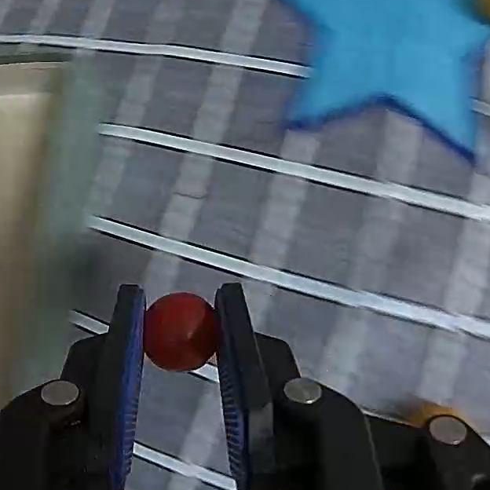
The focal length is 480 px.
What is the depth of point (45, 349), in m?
0.201
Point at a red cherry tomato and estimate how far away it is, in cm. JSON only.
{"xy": [181, 328], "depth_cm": 11.4}
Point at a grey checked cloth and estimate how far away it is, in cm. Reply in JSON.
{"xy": [413, 272], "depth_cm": 16.2}
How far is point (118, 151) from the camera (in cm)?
21.8
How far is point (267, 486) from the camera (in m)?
0.062
